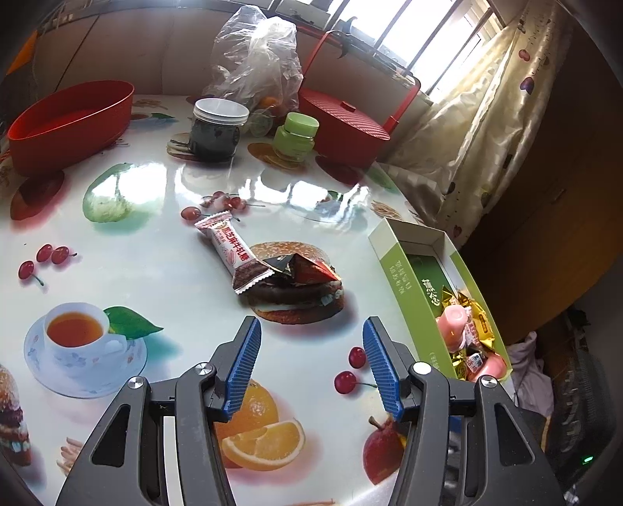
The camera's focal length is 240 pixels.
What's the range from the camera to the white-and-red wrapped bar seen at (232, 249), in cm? About 18 centimetres.
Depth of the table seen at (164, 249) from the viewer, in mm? About 167 millimetres from the camera.
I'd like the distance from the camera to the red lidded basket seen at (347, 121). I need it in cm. About 36 centimetres from the camera.
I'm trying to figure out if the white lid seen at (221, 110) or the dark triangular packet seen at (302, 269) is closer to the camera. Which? Should be the dark triangular packet.
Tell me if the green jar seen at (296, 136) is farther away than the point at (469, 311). Yes
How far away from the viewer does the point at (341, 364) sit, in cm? Looks like 18 centimetres.
